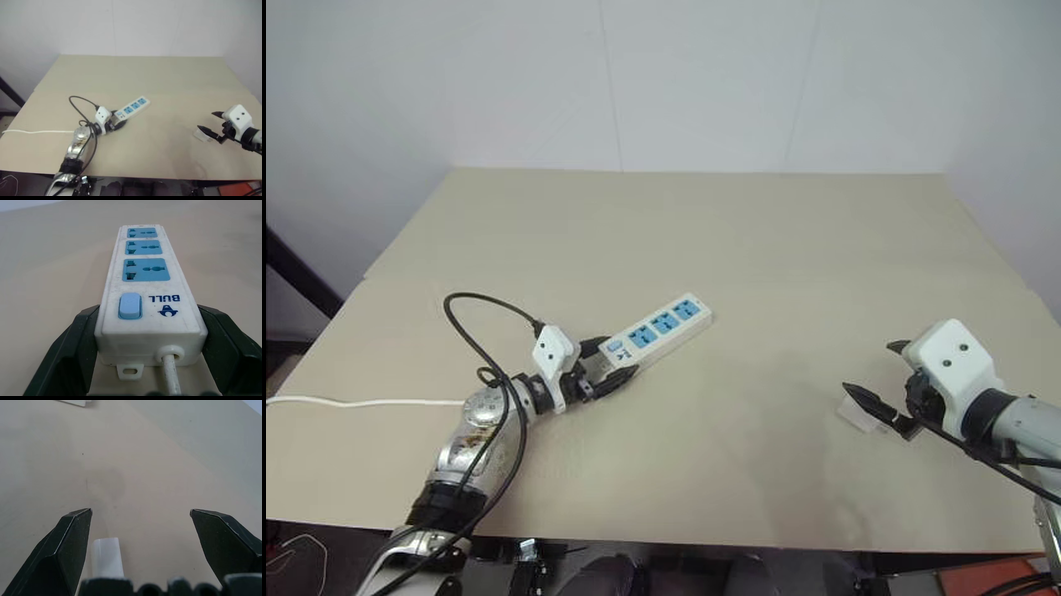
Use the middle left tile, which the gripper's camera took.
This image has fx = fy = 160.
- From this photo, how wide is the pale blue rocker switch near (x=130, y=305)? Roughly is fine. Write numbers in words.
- One centimetre
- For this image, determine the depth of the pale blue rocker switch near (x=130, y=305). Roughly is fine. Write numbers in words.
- Eight centimetres
